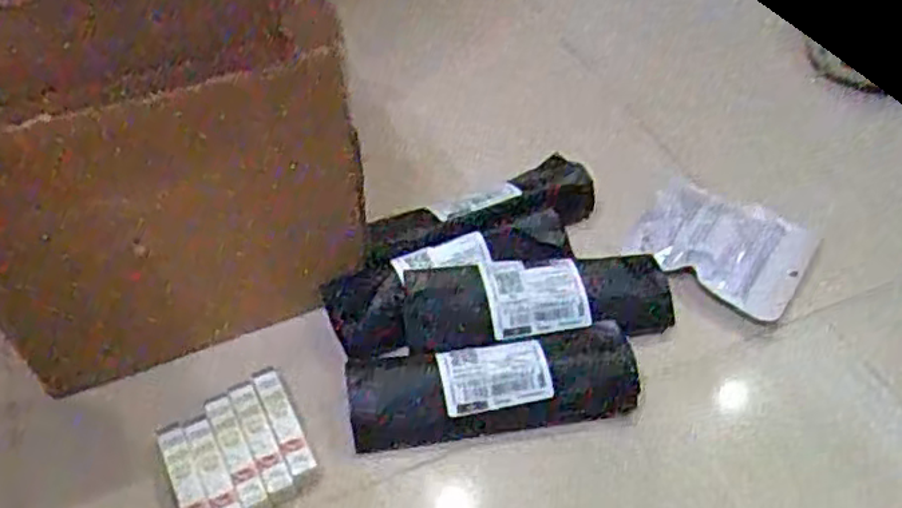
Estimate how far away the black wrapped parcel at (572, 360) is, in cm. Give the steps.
Edges: (348, 408), (637, 364)
Actual span ≈ 20.9 cm
Span in pixels = √((637 - 348)² + (408 - 364)²) = 292 px
Focal length ≈ 820 px
Depth = focal length × actual span / span in pixels = 820 × 20.9 / 292 = 58.7 cm
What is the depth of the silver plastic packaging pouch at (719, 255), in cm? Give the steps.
Edges: (645, 210), (798, 287)
Actual span ≈ 14.3 cm
Span in pixels = √((798 - 645)² + (287 - 210)²) = 171 px
Depth = focal length × actual span / span in pixels = 820 × 14.3 / 171 = 68.6 cm
